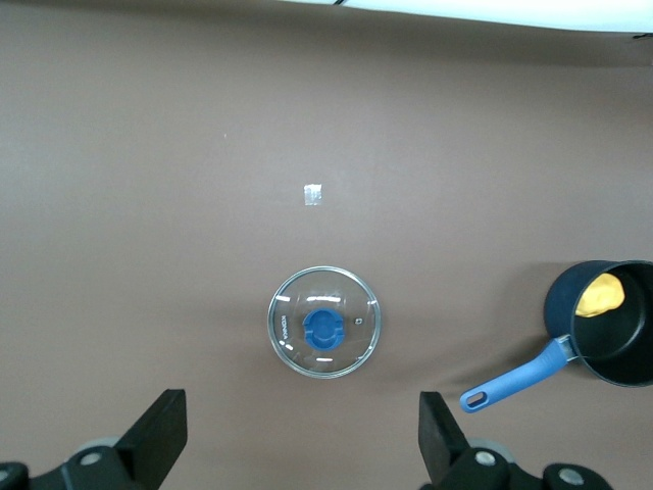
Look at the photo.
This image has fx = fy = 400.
Query: How far off is pixel column 204, row 361 from whoever took this picture? Round it.
Result: 24 in
Query: Can you measure pixel column 90, row 424 to pixel column 292, row 62? Round it.
Result: 25 in
Query: Based on this photo, what's the distance between pixel column 204, row 361 and pixel column 332, row 268? Round it.
Result: 10 in
Query: Estimate, in the real 3D scene, the distance from pixel column 490, row 412 to pixel column 272, row 148. Round it.
Result: 21 in
Query: Find the distance between pixel column 490, row 412 and the camera. Round it.
Result: 24 in
Query: At what distance from the camera does pixel column 12, row 280 appear? Round it.
Result: 24 in
Query: What's the range from the camera to pixel column 272, row 148? Round it.
Result: 23 in
Query: Check: pixel column 90, row 424 nearer than 16 in to camera?
Result: Nope
